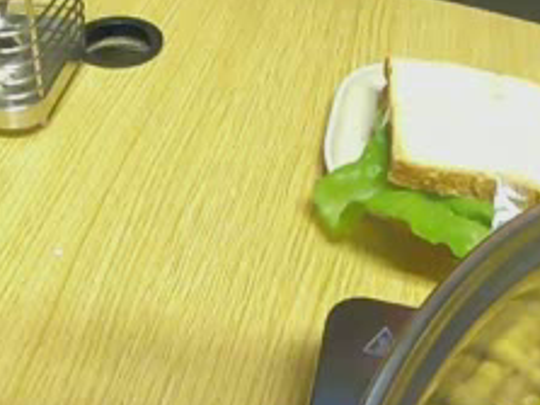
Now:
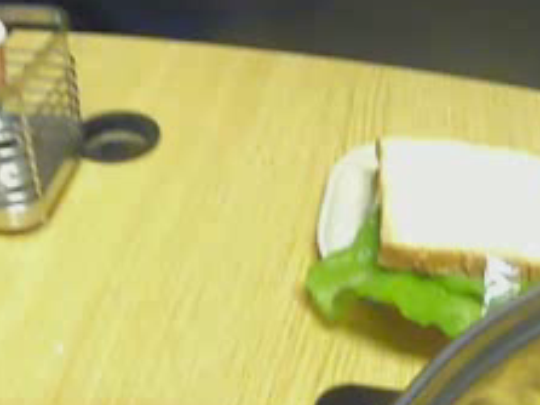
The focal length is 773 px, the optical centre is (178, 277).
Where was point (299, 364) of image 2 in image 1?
[303, 277]
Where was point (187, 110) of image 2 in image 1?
[191, 20]
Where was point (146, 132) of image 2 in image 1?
[149, 39]
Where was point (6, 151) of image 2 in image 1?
[7, 50]
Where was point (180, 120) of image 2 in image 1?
[184, 29]
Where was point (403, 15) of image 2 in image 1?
out of view
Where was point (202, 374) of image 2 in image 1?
[205, 283]
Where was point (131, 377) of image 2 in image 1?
[133, 283]
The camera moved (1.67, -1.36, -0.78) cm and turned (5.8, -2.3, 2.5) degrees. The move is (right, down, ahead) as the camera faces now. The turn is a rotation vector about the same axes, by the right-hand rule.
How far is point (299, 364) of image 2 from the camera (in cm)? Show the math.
Same point in image 1: (303, 277)
Lens distortion: too large to triangulate
Depth ≈ 36.0 cm
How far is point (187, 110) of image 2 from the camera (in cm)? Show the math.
Same point in image 1: (191, 20)
Lens distortion: too large to triangulate
Depth ≈ 53.3 cm
